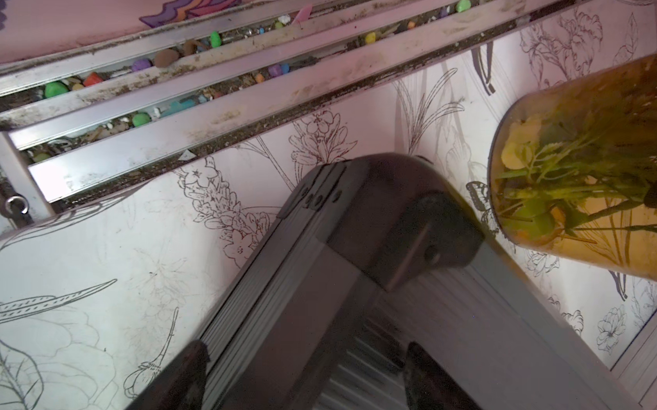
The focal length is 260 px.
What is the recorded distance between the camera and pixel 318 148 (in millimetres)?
184

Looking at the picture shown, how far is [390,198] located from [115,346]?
16.9 cm

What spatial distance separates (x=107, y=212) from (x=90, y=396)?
99 mm

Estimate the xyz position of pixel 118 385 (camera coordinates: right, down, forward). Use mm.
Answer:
(-122, 99, 142)

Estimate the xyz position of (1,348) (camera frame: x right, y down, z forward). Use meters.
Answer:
(-0.168, 0.069, 0.120)

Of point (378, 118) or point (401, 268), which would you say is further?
point (378, 118)

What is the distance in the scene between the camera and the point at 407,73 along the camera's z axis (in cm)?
21.5

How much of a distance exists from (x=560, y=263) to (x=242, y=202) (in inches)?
13.38

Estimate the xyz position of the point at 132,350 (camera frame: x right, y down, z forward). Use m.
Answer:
(-0.115, 0.080, 0.144)

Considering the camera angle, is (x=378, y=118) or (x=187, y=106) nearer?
(x=187, y=106)

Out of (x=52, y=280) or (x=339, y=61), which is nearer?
(x=52, y=280)

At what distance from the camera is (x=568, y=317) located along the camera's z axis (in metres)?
0.315

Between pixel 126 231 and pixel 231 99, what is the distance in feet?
0.329

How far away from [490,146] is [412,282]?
8.28 inches

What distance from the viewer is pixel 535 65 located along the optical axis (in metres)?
0.271

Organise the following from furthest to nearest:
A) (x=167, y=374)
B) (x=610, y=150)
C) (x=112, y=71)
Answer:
(x=610, y=150)
(x=112, y=71)
(x=167, y=374)

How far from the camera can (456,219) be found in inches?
3.94

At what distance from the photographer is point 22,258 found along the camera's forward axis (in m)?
0.121

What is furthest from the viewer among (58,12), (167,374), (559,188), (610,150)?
(559,188)

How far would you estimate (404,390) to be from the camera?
3.97 inches

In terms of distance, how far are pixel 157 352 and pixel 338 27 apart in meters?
0.244

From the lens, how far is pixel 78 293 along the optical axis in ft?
0.432

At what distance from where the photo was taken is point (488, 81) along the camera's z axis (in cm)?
24.7
